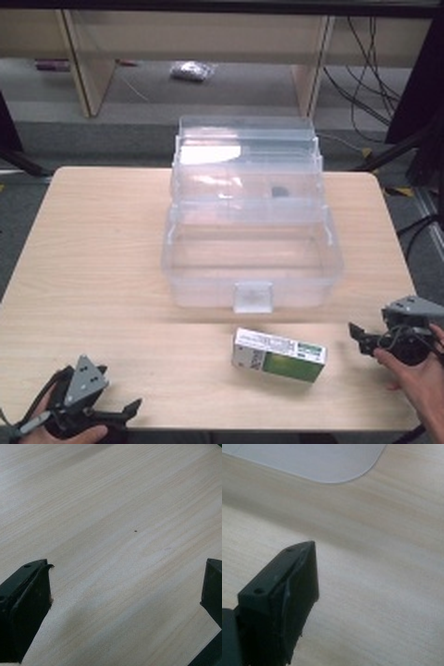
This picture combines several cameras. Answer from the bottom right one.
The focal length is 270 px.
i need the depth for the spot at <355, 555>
Approximately 145 mm
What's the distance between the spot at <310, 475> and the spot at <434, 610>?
Approximately 111 mm
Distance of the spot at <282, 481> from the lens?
Approximately 179 mm
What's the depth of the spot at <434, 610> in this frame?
Approximately 123 mm
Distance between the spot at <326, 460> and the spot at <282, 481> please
Approximately 31 mm
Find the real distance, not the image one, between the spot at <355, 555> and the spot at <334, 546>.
Approximately 13 mm
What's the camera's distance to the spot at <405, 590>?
Approximately 130 mm
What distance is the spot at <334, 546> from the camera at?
Approximately 150 mm
